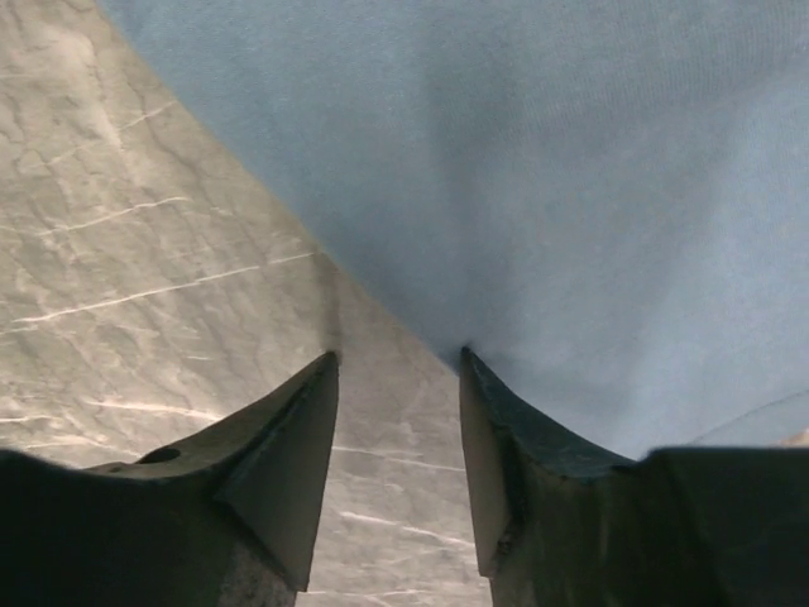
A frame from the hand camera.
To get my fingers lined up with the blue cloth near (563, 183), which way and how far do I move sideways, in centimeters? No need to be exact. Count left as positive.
-4
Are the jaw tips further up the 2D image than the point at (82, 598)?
yes
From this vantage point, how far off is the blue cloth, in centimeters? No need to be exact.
12
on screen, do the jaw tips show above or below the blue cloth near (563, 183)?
below
